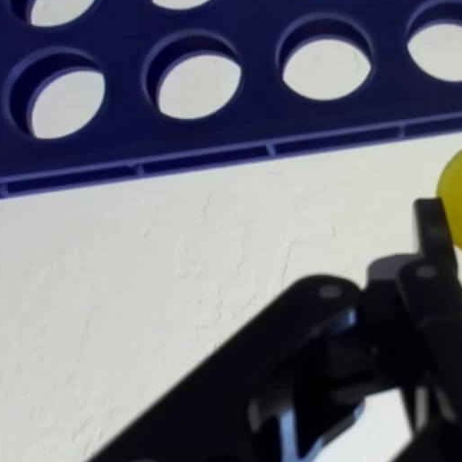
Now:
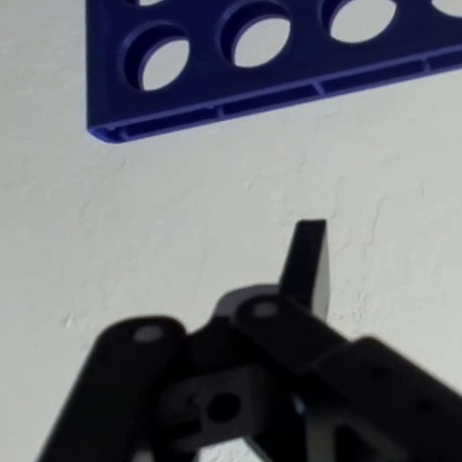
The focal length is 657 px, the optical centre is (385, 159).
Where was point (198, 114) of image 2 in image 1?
[110, 171]
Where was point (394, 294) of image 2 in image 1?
hidden
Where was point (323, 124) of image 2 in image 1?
hidden
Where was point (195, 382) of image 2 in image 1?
on the gripper
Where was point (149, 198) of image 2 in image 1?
[15, 246]
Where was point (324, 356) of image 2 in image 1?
on the gripper
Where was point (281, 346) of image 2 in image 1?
on the gripper
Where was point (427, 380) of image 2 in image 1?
on the gripper
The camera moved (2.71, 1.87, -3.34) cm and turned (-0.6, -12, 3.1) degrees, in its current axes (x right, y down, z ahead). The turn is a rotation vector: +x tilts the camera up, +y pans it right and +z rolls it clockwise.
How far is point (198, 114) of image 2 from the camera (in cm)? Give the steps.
Match in image 1: (110, 171)
Lens distortion: small
Without the rotation = (110, 171) rotated by (0.6, 12, -3.1) degrees = (261, 174)
Shift in x = 261 - 198 = 63 px
Pixels from centre = 261 - 385 = -124 px
Depth = (focal length · move right - pixels from centre · move ahead) / shift = (657 · 2.71 - (-124) · (-3.34)) / 63 = (1780.47 - 414.16) / 63 = 1366.31 / 63 = 21.7 cm
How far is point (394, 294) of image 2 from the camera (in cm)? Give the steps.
Match in image 1: hidden, so can't triangulate
Depth ≈ 38.4 cm
